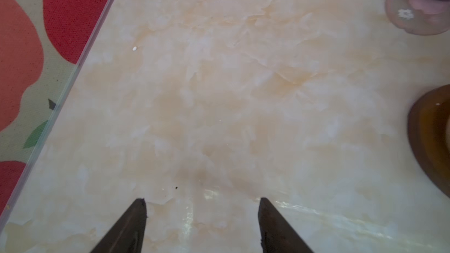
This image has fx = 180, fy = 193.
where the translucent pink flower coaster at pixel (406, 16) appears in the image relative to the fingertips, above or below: Above
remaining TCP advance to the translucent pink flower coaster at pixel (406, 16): 6.4 inches
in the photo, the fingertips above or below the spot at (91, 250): Above
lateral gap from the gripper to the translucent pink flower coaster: Right: 9.3 inches
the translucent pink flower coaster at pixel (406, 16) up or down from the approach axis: Up
